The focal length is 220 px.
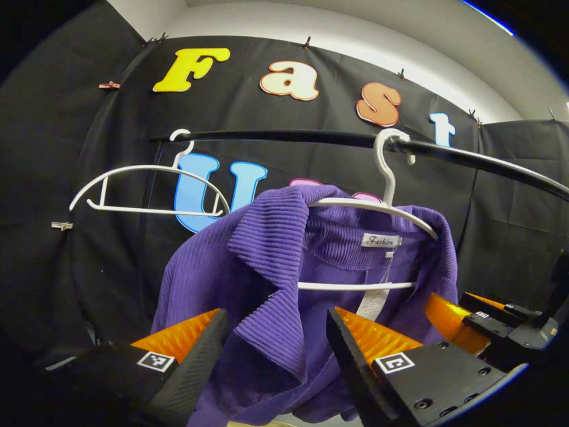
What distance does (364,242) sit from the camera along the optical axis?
0.22 meters

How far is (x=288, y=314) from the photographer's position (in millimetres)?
129

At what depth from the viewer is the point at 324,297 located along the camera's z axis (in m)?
0.23

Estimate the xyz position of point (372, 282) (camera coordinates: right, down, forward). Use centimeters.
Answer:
(10.8, 9.6, 23.6)

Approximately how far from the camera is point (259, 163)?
71.0 centimetres

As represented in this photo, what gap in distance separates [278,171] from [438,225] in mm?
569

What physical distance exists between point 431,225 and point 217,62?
1021mm

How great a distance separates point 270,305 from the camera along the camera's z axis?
128 millimetres

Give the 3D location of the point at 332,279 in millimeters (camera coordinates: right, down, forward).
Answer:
(54, 84, 225)

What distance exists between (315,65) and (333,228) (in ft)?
3.00

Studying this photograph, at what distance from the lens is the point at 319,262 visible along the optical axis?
22.1 cm

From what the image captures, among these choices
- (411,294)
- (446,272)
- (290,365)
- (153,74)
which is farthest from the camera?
(153,74)

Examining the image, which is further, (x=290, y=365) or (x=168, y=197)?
(x=168, y=197)

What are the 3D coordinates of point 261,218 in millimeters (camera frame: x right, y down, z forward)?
(-17, 4, 156)

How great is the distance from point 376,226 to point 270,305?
153 mm

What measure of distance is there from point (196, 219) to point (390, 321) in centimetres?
65.0

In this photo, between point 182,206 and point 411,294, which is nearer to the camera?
point 411,294

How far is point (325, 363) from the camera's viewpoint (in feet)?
0.81

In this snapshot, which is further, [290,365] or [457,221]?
[457,221]

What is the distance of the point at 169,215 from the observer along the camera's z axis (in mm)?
690

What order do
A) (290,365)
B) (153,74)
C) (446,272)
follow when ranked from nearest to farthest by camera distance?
(290,365) → (446,272) → (153,74)

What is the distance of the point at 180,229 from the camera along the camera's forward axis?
695 millimetres

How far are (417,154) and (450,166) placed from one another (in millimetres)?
872
